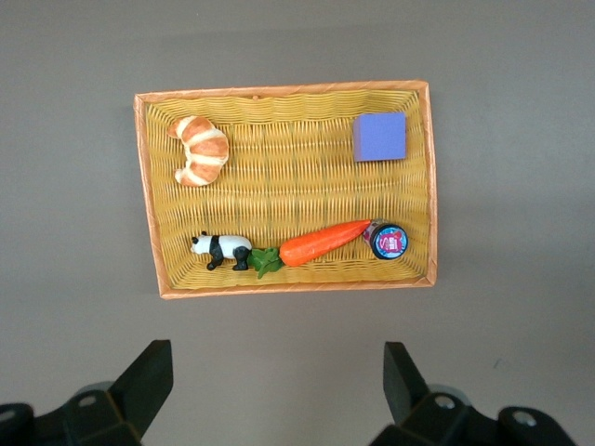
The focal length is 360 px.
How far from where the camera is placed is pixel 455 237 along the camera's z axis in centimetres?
56.4

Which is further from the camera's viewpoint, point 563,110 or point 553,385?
point 553,385

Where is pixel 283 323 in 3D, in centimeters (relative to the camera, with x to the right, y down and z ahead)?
(-2.8, 15.6, 57.9)

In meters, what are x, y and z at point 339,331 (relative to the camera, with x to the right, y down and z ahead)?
(0.063, 0.168, 0.581)

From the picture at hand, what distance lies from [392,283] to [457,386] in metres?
0.245

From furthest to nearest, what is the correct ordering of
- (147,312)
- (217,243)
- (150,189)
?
1. (147,312)
2. (217,243)
3. (150,189)

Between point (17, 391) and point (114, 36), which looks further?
point (17, 391)

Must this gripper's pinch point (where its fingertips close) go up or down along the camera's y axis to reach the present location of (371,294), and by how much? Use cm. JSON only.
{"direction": "down", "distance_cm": 4.5}

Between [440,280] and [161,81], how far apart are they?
1.726ft

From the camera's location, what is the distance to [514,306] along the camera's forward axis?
1.897 feet

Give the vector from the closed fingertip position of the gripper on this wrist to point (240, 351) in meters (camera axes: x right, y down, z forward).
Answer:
(-0.087, 0.140, 0.420)

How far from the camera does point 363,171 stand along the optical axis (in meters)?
0.545

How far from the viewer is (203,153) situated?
1.619 feet

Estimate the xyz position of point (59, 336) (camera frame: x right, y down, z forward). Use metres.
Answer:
(-0.389, 0.178, 0.578)

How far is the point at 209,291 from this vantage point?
0.506 meters

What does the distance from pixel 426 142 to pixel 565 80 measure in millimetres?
257

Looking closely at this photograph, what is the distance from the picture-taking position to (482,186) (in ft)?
1.820

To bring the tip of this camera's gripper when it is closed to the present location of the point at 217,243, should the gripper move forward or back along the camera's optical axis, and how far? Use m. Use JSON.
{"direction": "forward", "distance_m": 0.365}

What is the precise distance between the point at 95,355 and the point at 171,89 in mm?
441

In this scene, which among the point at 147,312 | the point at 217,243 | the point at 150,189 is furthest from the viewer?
the point at 147,312

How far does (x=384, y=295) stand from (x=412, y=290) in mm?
45

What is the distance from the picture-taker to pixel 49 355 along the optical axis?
0.582m

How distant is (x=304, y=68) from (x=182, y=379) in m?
0.529

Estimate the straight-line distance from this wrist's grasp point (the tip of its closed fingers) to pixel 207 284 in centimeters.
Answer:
37.5

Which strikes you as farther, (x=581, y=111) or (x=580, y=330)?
(x=580, y=330)

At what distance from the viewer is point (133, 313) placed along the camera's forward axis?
57.5cm

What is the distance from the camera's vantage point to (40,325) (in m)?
0.575
